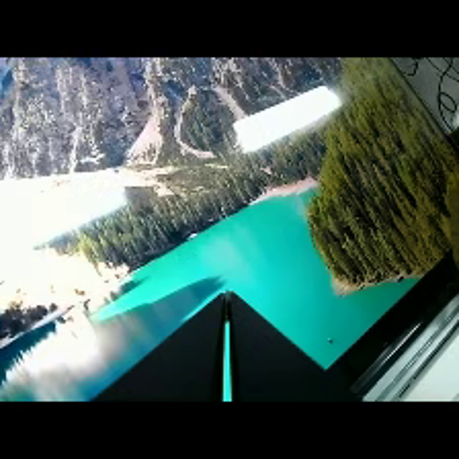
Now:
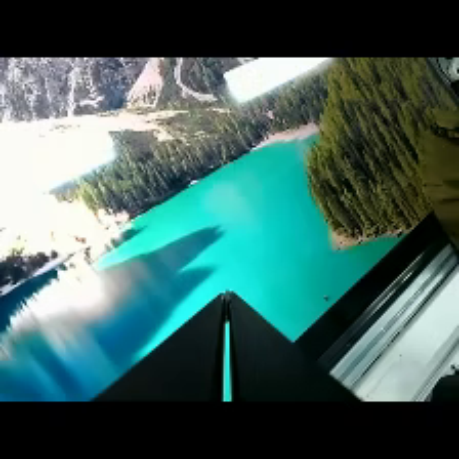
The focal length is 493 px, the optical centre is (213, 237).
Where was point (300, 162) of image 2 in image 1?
[299, 214]
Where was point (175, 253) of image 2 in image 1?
[179, 302]
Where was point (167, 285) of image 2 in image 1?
hidden
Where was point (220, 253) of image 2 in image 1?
hidden
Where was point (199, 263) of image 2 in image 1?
hidden
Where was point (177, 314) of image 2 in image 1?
hidden
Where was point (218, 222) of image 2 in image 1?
[222, 272]
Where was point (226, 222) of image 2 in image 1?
[230, 272]
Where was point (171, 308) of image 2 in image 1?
hidden
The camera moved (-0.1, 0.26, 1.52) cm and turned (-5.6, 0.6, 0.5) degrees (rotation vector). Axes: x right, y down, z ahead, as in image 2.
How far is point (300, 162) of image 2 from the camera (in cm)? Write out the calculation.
Same point in image 1: (299, 214)
Lens distortion: small
With the camera's turn undone = (299, 214) rotated by (5.6, -0.6, -0.5) degrees = (294, 165)
Disparity in x = 294 - 300 = -6 px, too small to triangulate
Depth by eye ≈ 71.1 cm
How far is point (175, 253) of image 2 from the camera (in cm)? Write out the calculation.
Same point in image 1: (179, 302)
Lens distortion: small
With the camera's turn undone = (179, 302) rotated by (5.6, -0.6, -0.5) degrees = (174, 254)
Disparity in x = 174 - 175 = -1 px, too small to triangulate
Depth by eye ≈ 57.4 cm
